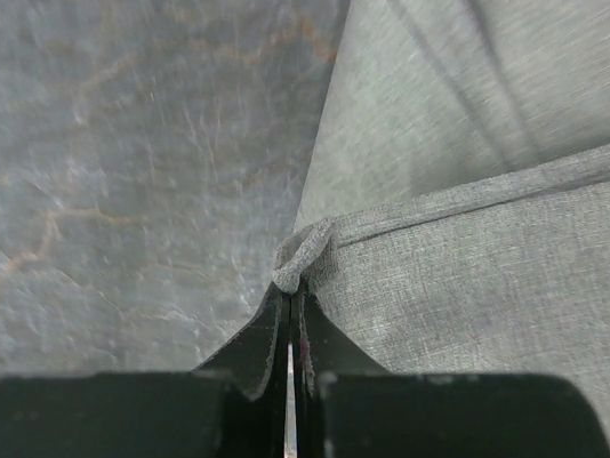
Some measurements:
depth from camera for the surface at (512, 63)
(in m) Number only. 0.197
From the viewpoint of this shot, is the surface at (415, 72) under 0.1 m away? No
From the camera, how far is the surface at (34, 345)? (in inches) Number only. 13.9
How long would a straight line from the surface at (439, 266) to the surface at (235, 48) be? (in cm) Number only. 16.2
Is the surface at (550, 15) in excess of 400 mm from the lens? No
